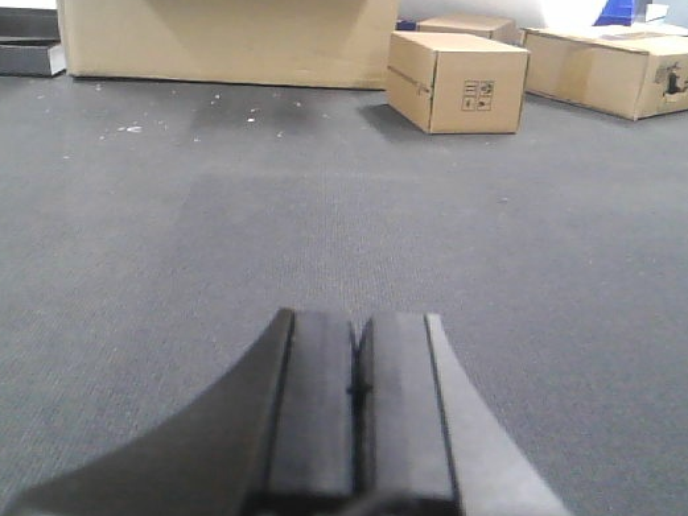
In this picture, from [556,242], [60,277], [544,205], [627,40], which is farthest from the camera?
[627,40]

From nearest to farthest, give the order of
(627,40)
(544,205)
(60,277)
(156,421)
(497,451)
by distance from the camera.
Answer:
1. (497,451)
2. (156,421)
3. (60,277)
4. (544,205)
5. (627,40)

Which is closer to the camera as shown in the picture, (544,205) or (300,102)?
(544,205)

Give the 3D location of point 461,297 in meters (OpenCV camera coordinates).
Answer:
(0.074, 0.025, 0.415)

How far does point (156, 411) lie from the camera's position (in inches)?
12.03

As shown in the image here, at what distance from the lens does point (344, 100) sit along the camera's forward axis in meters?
0.860

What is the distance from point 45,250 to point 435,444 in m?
0.413

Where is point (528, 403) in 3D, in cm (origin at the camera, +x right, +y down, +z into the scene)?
(9.1, 7.1, 32.8)

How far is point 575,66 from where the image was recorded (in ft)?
2.956

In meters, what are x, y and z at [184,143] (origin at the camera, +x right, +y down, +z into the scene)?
(-0.162, -0.117, 0.659)

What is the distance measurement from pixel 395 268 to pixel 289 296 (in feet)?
0.267

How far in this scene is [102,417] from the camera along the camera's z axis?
0.300 m

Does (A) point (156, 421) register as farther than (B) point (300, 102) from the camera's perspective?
No

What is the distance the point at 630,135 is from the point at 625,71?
11.5cm

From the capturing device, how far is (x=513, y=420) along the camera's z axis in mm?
316

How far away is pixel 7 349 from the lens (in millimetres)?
341

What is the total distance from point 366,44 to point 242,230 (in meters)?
0.514

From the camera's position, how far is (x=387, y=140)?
2.339 ft

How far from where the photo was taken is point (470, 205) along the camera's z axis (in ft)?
1.825

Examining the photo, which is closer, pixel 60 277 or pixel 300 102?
pixel 60 277

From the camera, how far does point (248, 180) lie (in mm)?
576

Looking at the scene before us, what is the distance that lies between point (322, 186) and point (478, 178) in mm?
153

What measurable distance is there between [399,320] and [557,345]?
288 mm
